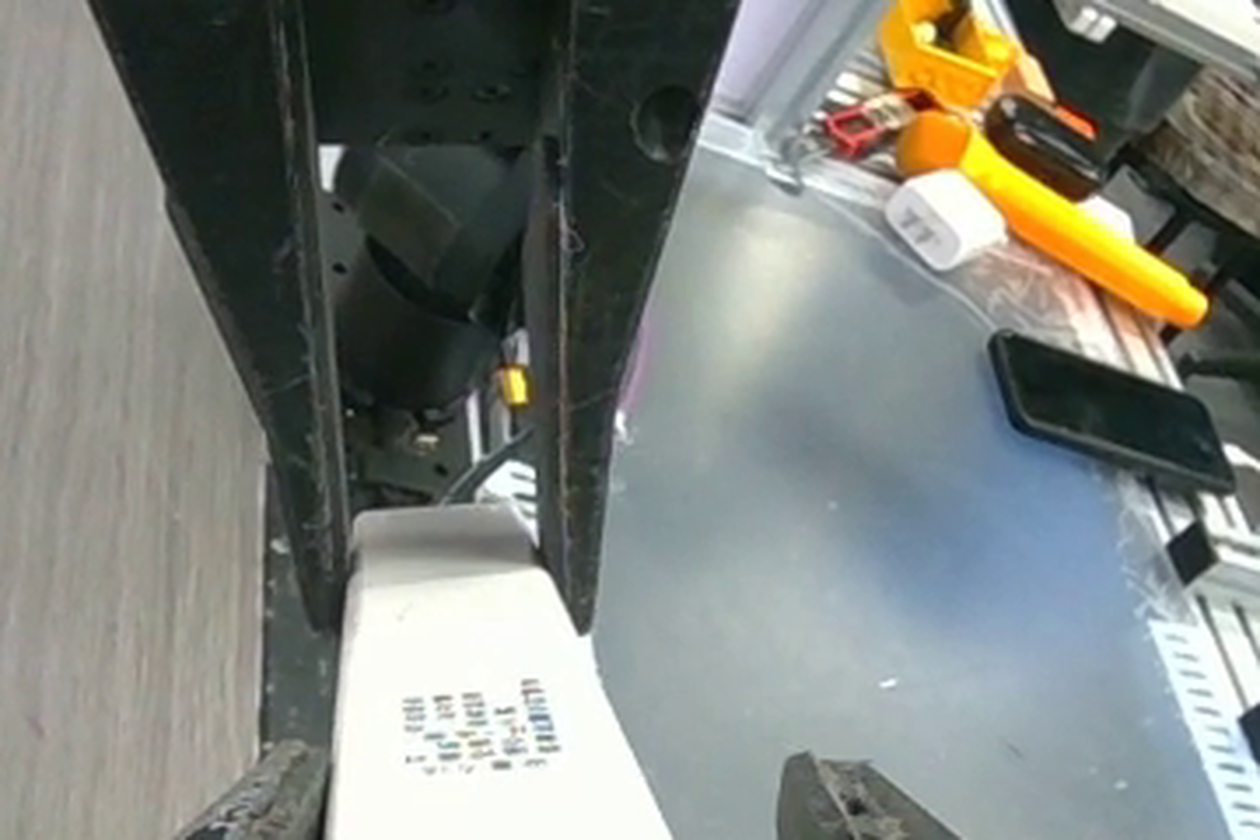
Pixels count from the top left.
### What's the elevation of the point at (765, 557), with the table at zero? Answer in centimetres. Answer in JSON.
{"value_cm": 0}

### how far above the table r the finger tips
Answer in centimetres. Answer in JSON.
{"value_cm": 31}

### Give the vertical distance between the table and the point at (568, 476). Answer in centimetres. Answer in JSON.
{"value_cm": 28}

